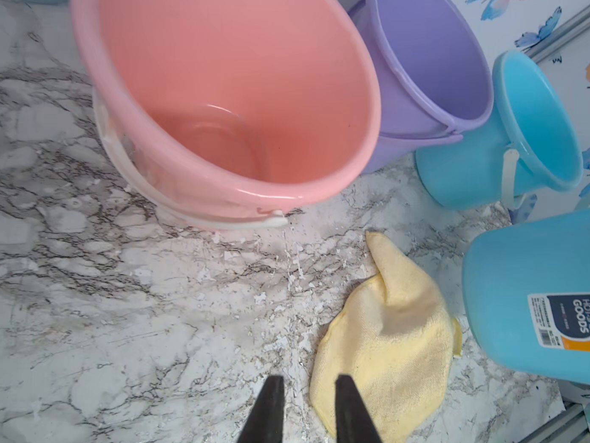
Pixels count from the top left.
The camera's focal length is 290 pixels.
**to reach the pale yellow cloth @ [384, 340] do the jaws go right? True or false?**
True.

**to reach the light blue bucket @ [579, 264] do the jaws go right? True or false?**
True.

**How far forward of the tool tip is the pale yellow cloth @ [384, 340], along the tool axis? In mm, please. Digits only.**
187

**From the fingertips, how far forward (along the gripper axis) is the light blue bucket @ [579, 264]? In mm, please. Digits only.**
153

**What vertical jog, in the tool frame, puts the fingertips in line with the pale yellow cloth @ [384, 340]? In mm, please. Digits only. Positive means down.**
184

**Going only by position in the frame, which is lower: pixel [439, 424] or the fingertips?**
Pixel [439, 424].

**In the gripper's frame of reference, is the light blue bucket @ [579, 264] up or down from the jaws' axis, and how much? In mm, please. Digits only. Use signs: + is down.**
59

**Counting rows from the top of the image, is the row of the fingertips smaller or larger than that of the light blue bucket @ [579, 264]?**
Larger.

